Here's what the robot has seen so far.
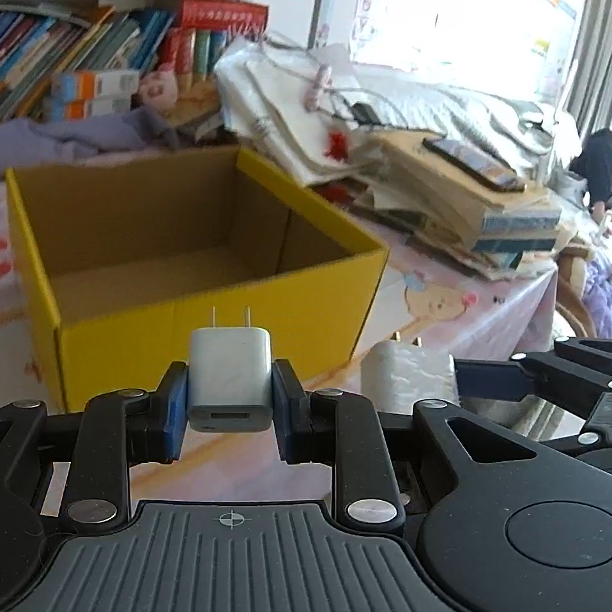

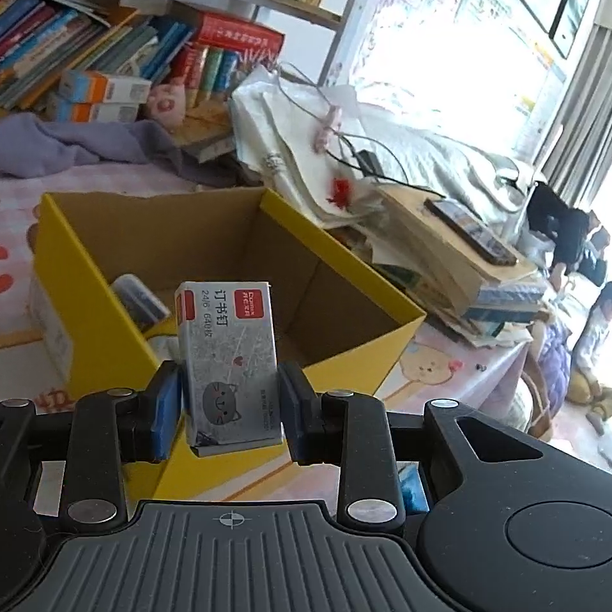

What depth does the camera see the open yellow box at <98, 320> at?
27.2 centimetres
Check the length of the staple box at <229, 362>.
5.0 centimetres
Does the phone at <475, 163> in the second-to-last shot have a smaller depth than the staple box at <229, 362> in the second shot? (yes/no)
no
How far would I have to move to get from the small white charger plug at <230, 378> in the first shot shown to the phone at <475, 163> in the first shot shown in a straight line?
59.1 centimetres
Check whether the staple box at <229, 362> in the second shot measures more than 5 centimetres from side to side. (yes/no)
no
